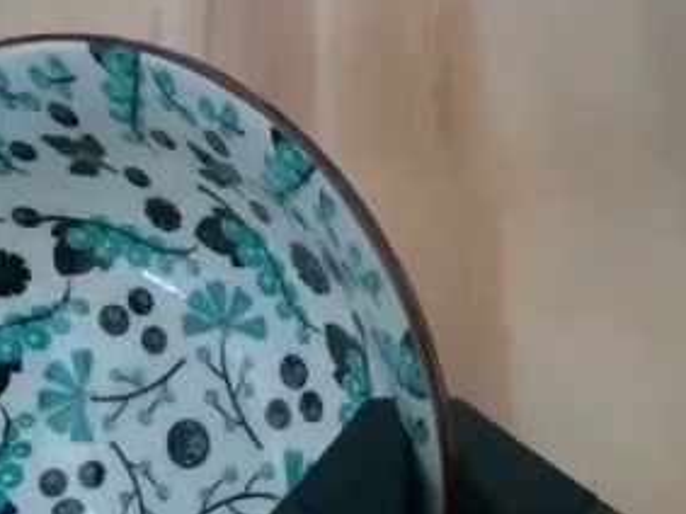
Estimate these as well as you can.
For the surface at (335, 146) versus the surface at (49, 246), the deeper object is the surface at (335, 146).
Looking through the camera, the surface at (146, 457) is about 0.140 m away.
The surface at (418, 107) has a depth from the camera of 0.218 m.
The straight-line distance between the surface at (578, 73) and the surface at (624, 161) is 0.030 m.
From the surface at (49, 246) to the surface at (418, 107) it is 0.113 m.
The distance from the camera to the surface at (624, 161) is 0.196 m.
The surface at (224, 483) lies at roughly 0.135 m from the camera.
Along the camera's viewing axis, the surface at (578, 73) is 0.211 m out.
